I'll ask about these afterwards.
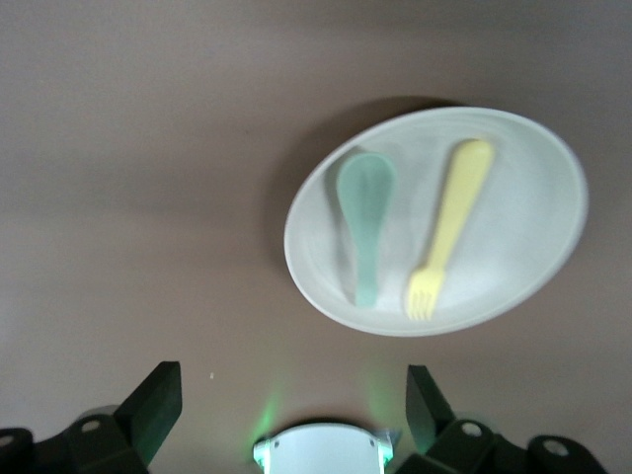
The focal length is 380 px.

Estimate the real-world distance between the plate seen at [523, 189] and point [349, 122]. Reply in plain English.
The distance of the plate seen at [523, 189] from point [349, 122] is about 131 mm.
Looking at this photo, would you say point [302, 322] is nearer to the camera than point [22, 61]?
No.
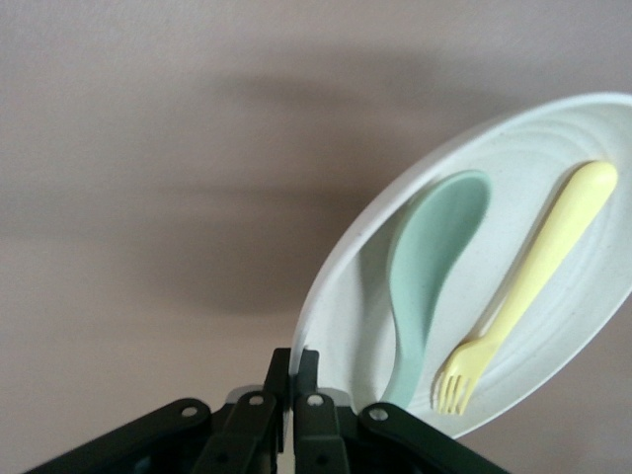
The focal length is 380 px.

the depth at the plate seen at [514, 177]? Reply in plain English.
The scene depth at the plate seen at [514, 177] is 149 mm.
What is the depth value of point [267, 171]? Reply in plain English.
Point [267, 171] appears at a camera distance of 287 mm.
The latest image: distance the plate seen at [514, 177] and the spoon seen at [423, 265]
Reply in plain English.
The direct distance between the plate seen at [514, 177] and the spoon seen at [423, 265] works out to 50 mm.
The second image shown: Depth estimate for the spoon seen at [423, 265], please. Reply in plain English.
The distance between the lens and the spoon seen at [423, 265] is 145 mm.
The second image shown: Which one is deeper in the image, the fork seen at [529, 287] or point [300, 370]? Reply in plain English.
Between point [300, 370] and the fork seen at [529, 287], the object deeper in the scene is the fork seen at [529, 287].
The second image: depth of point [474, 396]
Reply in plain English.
The scene depth at point [474, 396] is 224 mm.
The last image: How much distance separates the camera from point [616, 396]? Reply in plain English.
The z-distance from the camera to point [616, 396] is 486 mm.
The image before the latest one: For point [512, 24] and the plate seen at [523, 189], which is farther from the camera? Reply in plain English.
Comparing point [512, 24] with the plate seen at [523, 189], the object at greater depth is the plate seen at [523, 189].
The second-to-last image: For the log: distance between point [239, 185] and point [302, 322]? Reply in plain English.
Measured in 3D, the distance from point [239, 185] to point [302, 322] is 151 mm.
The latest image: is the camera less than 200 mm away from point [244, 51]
No.
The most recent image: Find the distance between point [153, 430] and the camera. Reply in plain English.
In camera coordinates, point [153, 430] has a depth of 101 mm.
